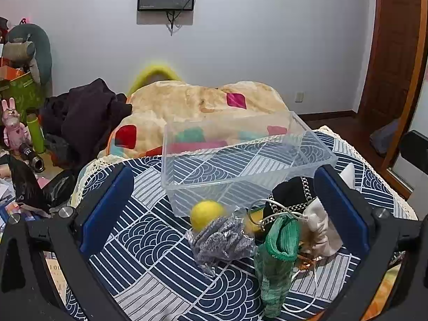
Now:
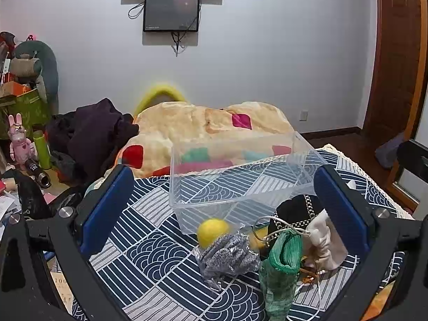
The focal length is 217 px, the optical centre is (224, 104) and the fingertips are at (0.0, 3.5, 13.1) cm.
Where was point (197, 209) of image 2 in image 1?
[190, 190]
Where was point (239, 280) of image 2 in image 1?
[233, 266]
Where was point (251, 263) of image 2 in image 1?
[246, 248]
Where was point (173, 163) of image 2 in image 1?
[166, 143]
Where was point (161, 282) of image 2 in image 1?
[153, 267]
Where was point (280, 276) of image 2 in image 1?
[277, 264]
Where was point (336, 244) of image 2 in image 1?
[333, 230]
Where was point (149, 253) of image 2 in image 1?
[141, 237]
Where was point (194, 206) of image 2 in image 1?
[187, 187]
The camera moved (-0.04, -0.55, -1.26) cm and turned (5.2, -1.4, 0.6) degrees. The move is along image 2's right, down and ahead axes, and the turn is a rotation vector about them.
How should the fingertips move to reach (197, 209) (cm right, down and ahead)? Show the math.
In image 1: (190, 190)
Lens distortion: too large to triangulate
Depth ~ 25.8 cm
Right of the camera ~ -3.5 cm
Down from the camera ~ 13.6 cm
Offset = (right, down, depth) - fingertips = (-3.5, 13.6, 25.8) - (0.0, 3.5, 13.1) = (-3.5, 10.1, 12.7) cm
Would the fingertips close on that exact spot? no
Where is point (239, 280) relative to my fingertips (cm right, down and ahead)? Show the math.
In image 1: (233, 266)
Lens distortion: too large to triangulate
Depth ~ 20.7 cm
Right of the camera ~ 1.9 cm
Down from the camera ~ 22.3 cm
Offset = (right, down, depth) - fingertips = (1.9, 22.3, 20.7) - (0.0, 3.5, 13.1) = (1.9, 18.8, 7.6) cm
Would the fingertips close on that exact spot? no
